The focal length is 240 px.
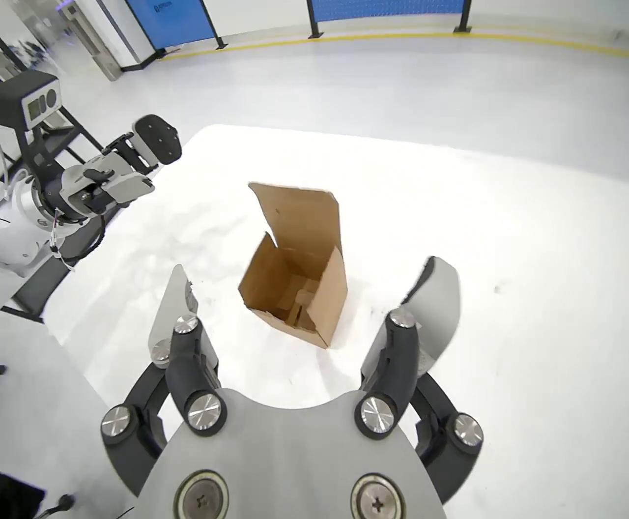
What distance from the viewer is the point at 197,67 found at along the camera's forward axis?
9.206 ft

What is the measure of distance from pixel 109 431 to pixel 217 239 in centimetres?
37.1

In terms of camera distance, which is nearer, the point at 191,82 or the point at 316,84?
the point at 316,84

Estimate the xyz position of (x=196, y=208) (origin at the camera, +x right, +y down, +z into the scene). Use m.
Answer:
(-0.218, -0.077, 0.466)

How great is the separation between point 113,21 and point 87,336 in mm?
4185

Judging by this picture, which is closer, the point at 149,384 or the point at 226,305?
the point at 149,384

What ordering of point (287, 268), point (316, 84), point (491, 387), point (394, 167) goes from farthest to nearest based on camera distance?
point (316, 84) → point (394, 167) → point (287, 268) → point (491, 387)

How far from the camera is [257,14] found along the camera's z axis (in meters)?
2.47

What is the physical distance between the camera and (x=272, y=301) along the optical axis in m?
0.30

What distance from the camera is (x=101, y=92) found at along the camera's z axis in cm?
304.0

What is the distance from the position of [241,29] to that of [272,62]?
85.1cm

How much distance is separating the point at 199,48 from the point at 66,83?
2.00m

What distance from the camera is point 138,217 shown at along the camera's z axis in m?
0.50

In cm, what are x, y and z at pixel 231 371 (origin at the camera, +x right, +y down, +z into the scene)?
(-9.4, 15.7, 29.2)

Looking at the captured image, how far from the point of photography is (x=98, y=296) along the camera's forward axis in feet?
1.35

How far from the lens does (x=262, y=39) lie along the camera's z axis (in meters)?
2.71

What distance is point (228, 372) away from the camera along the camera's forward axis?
0.958ft

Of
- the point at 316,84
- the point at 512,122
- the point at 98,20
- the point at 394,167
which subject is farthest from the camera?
the point at 98,20

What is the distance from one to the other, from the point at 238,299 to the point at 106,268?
12.08 inches

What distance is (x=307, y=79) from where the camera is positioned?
2.00 meters

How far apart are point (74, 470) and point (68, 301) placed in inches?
37.21

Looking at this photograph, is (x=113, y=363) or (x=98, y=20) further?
(x=98, y=20)

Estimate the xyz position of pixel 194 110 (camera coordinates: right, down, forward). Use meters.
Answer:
(-1.049, -1.294, 2.176)
